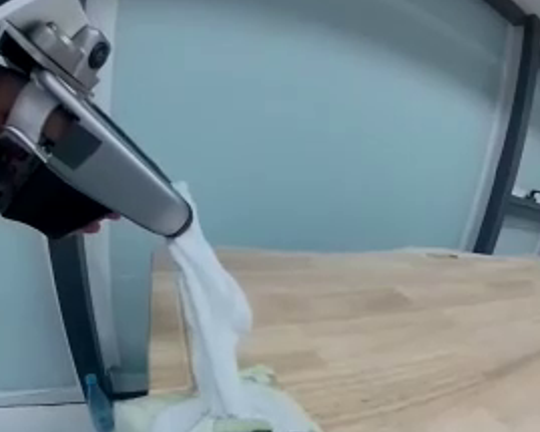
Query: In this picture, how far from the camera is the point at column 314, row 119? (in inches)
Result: Roughly 38.6 in
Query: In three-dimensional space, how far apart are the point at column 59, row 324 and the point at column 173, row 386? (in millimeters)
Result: Roughly 882 mm
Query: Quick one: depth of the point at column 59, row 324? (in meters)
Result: Roughly 0.829 m
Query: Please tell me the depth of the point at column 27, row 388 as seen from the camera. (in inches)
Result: Roughly 32.4 in
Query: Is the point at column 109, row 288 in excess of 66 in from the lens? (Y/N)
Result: N
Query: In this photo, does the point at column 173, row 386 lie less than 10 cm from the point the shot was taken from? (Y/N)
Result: N
